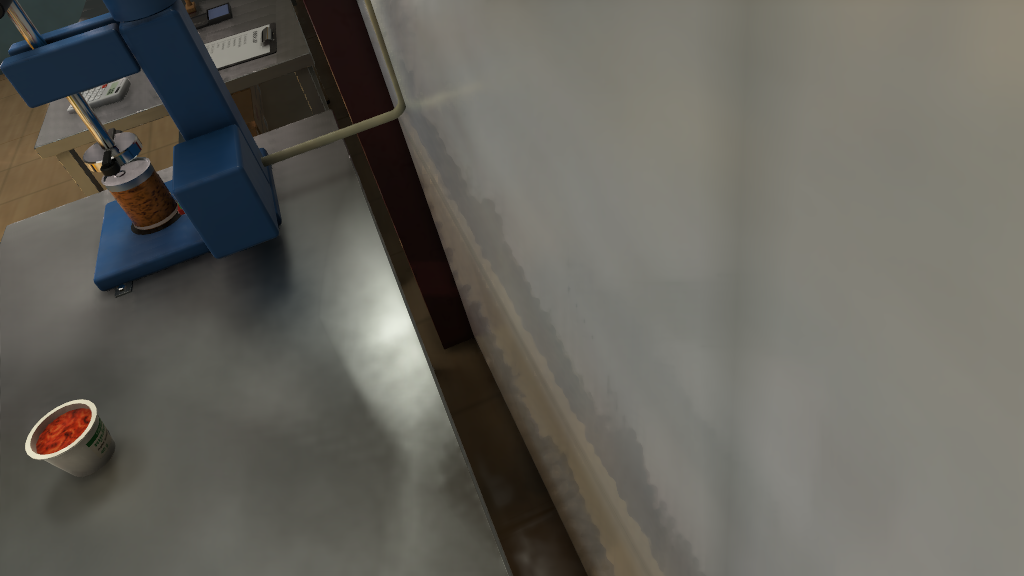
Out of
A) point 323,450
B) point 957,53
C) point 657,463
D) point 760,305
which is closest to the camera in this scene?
point 957,53

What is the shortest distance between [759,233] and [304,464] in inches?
28.11

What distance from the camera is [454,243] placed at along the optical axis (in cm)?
144.2

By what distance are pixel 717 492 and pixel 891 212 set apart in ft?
0.838

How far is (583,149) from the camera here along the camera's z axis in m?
0.372

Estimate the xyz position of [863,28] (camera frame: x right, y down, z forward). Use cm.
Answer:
(7.7, -5.7, 15.1)

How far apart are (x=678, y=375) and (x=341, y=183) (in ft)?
3.307

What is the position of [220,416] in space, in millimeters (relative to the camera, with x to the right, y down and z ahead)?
(-383, 169, 902)

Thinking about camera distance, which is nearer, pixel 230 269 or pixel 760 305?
pixel 760 305

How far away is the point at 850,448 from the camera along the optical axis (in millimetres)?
226

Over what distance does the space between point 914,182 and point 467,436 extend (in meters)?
1.751

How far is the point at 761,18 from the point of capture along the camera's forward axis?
0.602 feet

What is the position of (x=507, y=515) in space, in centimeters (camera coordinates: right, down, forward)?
(-1.1, 54.8, 165.2)

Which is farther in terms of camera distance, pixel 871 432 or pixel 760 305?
pixel 760 305

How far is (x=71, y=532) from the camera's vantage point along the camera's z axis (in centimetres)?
81.4

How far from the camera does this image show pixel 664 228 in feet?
1.003

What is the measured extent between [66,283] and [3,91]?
445.7 cm

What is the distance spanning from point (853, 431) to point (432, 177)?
116.7cm

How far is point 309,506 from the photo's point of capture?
77.5 centimetres

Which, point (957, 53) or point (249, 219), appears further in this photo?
point (249, 219)

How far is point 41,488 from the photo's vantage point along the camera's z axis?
0.873 metres

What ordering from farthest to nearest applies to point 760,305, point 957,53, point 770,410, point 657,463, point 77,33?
point 77,33
point 657,463
point 770,410
point 760,305
point 957,53

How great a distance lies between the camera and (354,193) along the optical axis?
1.227 metres
